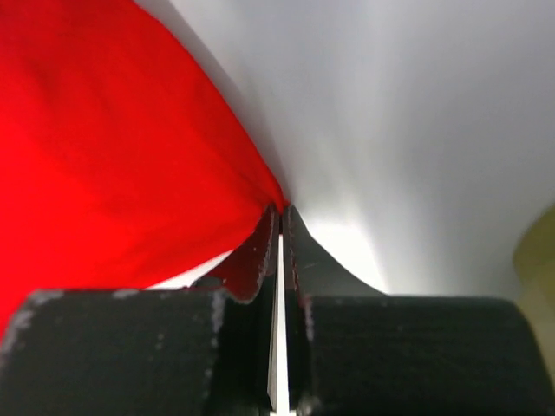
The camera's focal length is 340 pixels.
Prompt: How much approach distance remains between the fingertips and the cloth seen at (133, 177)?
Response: About 2.7 centimetres

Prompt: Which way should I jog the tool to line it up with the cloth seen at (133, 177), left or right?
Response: Left

